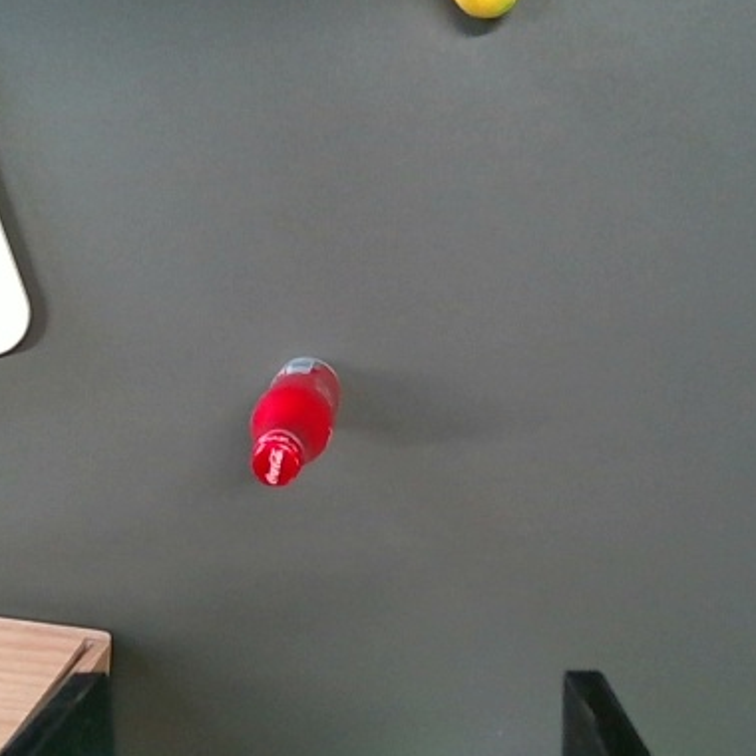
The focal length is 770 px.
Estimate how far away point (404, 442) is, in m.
0.605
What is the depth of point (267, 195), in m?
0.557
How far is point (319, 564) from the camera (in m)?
0.629
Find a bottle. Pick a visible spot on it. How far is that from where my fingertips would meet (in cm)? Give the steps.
Where the fingertips would meet: at (328, 686), depth ≈ 15.5 cm
Bottle: at (295, 416), depth ≈ 47.2 cm
Forward = object depth − fingertip depth = 47.2 − 15.5 = 31.7 cm
Right of the fingertips ≈ -4.0 cm
Down from the fingertips ≈ -5.7 cm
Straight-line distance = √(forward² + right² + down²) = √(31.7² + (-4.0)² + (-5.7)²) = 32.5 cm
